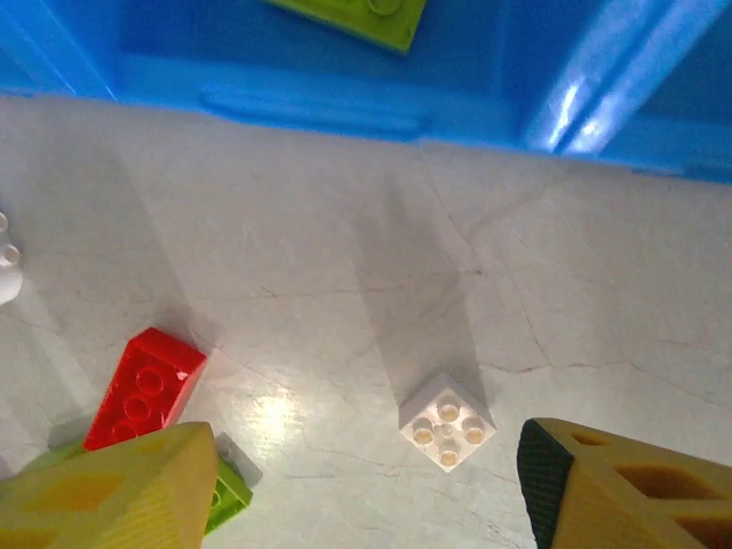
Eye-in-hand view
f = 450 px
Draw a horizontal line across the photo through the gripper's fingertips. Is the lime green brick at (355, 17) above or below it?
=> Above
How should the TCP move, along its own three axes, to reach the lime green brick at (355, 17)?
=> Left: 0.4 centimeters, up: 8.6 centimeters and forward: 13.4 centimeters
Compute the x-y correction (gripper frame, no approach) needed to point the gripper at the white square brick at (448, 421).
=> Right: 3.7 centimeters and down: 7.3 centimeters
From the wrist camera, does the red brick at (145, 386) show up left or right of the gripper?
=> Left
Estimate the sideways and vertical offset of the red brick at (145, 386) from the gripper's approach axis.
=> Left: 10.1 centimeters and down: 6.4 centimeters
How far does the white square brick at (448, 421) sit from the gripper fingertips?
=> 11.5 centimeters
